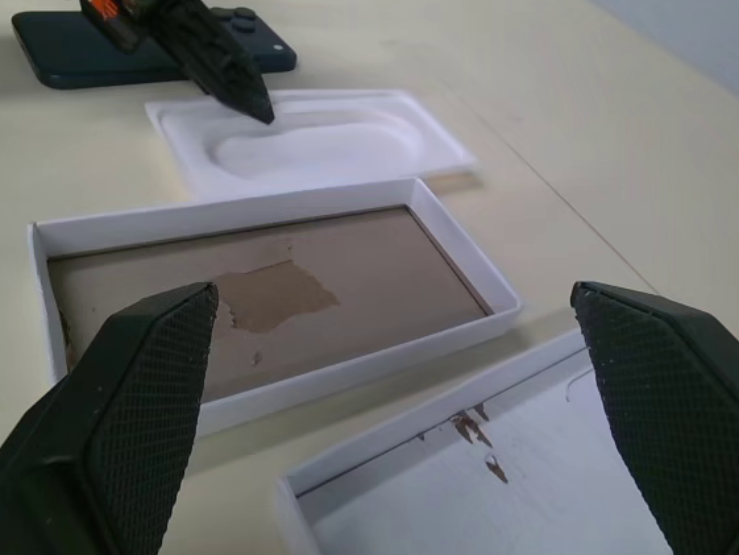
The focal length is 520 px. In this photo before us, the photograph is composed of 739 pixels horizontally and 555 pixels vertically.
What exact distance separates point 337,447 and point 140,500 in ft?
0.35

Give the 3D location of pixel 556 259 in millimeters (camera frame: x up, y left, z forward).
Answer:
(10, -99, 279)

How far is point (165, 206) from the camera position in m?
0.22

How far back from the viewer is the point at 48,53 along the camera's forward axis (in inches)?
11.20

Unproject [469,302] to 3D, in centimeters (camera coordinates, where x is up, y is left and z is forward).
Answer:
(-1.1, -4.6, 24.3)

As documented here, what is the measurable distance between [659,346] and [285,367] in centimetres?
14.3

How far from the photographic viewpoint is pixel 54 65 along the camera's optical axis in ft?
0.91

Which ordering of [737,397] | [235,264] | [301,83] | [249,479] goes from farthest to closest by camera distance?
1. [301,83]
2. [235,264]
3. [249,479]
4. [737,397]

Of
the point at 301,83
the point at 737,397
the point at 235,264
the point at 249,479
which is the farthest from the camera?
the point at 301,83

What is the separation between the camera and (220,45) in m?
0.28

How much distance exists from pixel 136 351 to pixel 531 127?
0.36 meters

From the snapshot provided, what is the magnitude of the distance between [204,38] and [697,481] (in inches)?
11.52

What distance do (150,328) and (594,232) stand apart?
11.25 inches

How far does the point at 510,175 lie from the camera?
32.6 cm

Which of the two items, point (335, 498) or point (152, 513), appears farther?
point (335, 498)

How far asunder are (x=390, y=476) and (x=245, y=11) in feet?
1.10

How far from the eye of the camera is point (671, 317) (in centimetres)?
7.7

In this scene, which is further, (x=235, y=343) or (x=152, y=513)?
(x=235, y=343)

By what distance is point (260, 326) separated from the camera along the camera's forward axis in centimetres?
20.7

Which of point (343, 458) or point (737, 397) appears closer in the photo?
point (737, 397)

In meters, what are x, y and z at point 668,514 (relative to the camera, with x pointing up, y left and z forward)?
(-0.034, -0.042, 0.075)

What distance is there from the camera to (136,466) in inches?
2.58

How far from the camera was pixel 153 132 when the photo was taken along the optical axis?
0.27m
